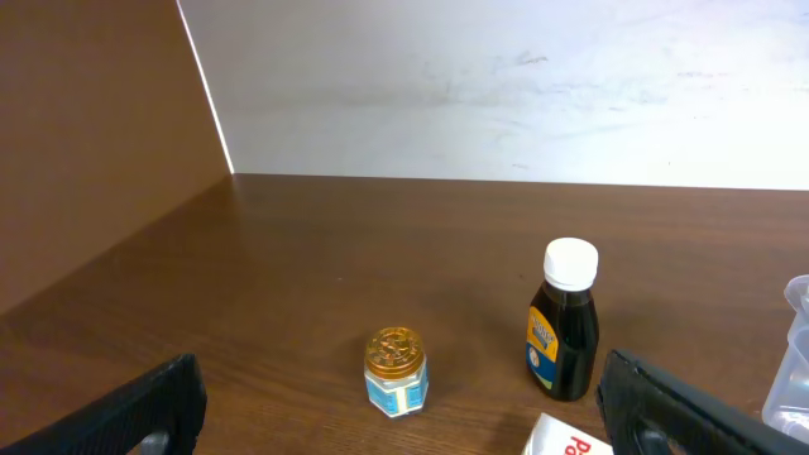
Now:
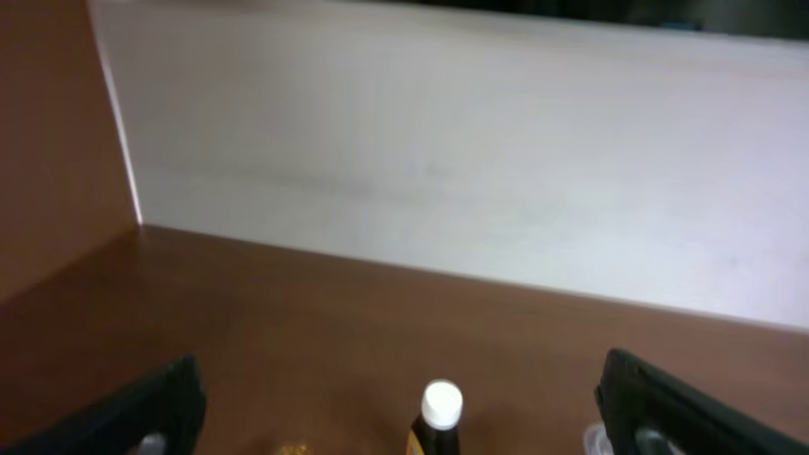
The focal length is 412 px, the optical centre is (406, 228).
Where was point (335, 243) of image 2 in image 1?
[422, 165]
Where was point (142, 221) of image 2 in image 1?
[233, 171]
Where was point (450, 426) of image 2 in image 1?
[585, 286]
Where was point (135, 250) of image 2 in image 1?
[230, 194]
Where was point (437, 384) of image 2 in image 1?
[563, 239]
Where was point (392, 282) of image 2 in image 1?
[488, 195]
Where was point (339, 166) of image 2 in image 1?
[416, 74]
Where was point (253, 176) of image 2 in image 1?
[330, 104]
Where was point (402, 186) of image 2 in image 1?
[489, 84]
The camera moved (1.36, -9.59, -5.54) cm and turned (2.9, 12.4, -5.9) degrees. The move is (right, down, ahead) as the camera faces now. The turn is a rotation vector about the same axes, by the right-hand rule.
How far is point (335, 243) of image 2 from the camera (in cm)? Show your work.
Same point in image 1: (422, 165)
Lens distortion: small
With the camera's turn undone = (422, 165) rotated by (-2.9, -12.4, 5.9) degrees = (338, 183)
Shift in y = 183 − 243 = -60 px
Pixels from centre = 183 − 228 = -45 px
Depth = (focal length × move down − pixels from centre × move ahead) ÷ shift = (412 × (-9.59) − (-45) × (-5.54)) ÷ (-60) = (-3951.08 − 249.3) ÷ (-60) = -4200.38 ÷ (-60) = 70.0 cm
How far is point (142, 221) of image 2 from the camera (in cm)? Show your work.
Same point in image 1: (233, 171)
Lens distortion: small
With the camera's turn undone = (233, 171) rotated by (-2.9, -12.4, 5.9) degrees = (125, 162)
Shift in y = 162 − 221 = -59 px
Pixels from centre = 162 − 228 = -66 px
Depth = (focal length × move down − pixels from centre × move ahead) ÷ shift = (412 × (-9.59) − (-66) × (-5.54)) ÷ (-59) = (-3951.08 − 365.64) ÷ (-59) = -4316.72 ÷ (-59) = 73.2 cm
